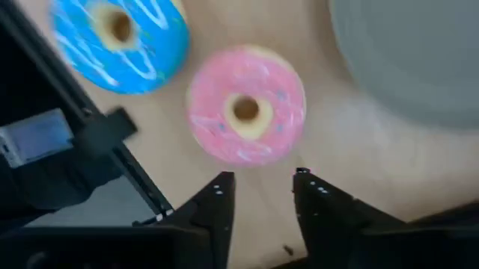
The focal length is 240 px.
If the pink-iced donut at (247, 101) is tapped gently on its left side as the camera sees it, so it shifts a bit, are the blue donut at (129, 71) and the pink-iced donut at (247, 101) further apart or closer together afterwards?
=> Further apart.
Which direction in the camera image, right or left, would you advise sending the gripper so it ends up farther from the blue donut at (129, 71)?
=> Right.
